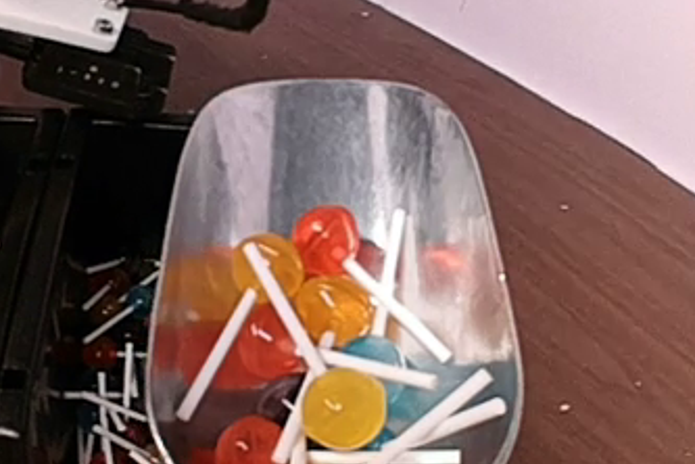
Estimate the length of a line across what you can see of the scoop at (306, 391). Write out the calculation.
True size ≈ 5.7 cm
Edges: (146, 372), (517, 416)
Size in pixels = √((517 - 146)² + (416 - 372)²) = 374 px
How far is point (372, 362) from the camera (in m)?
0.118
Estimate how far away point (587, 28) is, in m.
0.580
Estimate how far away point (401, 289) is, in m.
0.131
